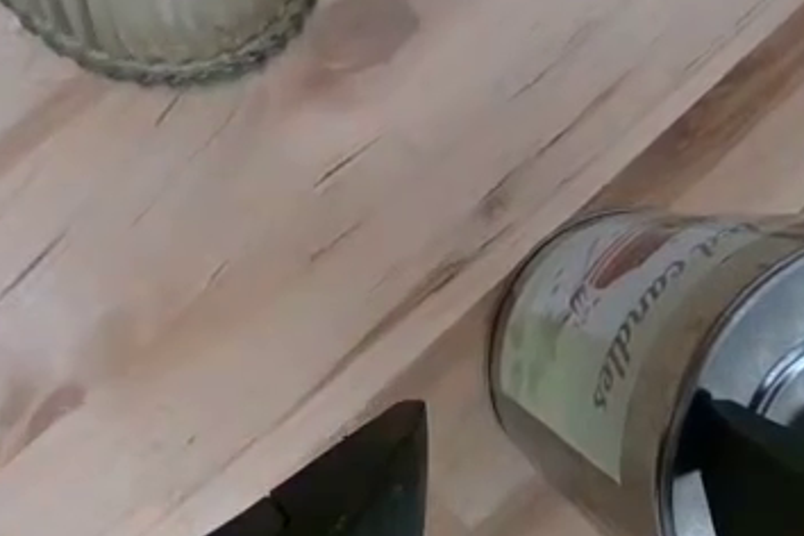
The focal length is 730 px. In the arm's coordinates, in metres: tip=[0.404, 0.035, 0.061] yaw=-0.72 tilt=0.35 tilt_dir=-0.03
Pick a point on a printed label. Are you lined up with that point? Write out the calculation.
Printed label: pixel (616, 275)
Spot straight below the gripper: (469, 344)
Offset right in the picture: about 0.015 m
Offset up in the picture: about 0.020 m
Picture right, in the arm's axes = (cos(yaw), sin(yaw)) = (cos(-0.72), sin(-0.72)) = (0.752, -0.659)
Picture up, in the arm's axes = (-sin(yaw), cos(yaw)) = (0.659, 0.752)
Move = offset right * picture right + offset up * picture up = 0.015 * (0.752, -0.659) + 0.020 * (0.659, 0.752) = (0.024, 0.005) m
Goal = tip + move = (0.404, 0.035) + (0.024, 0.005) = (0.428, 0.040) m
Length of the move = sqrt(0.024^2 + 0.005^2) = 0.025 m
Lined up (within 0.02 m)? 0.025 >= 0.02, so no
